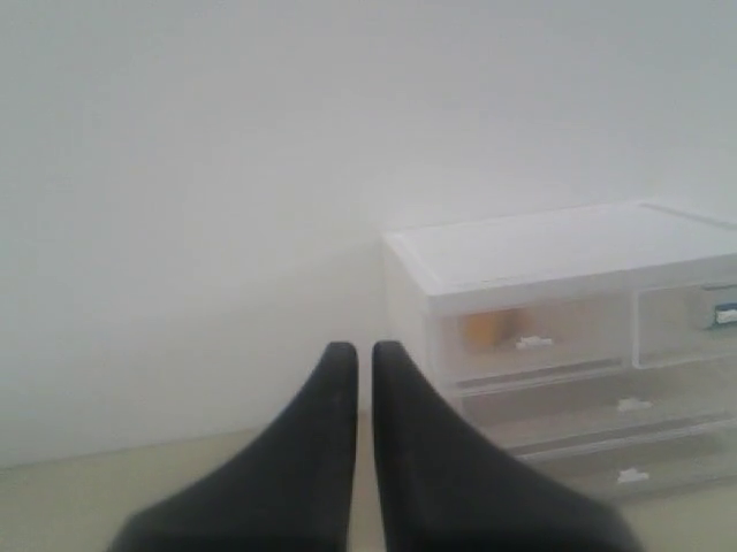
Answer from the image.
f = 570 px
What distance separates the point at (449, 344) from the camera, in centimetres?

49.0

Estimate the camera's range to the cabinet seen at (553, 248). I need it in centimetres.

56.6

